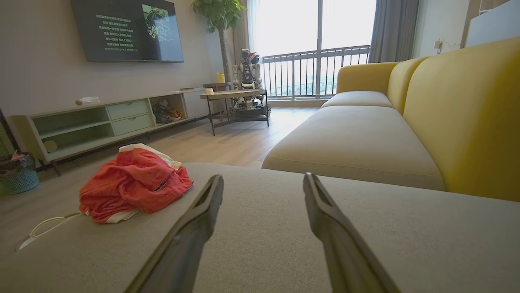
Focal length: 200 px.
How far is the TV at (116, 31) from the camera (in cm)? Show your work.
Physical size ≈ 106.5 cm
Edge pixels: (78, 31), (178, 31)
Size in pixels = 178 - 78 = 100 px
Distance from the camera = focal length * physical size / size in pixels = 200 * 106.5 / 100 = 213.0 cm
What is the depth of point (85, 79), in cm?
181.4
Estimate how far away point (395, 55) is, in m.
2.795
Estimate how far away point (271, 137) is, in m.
2.052
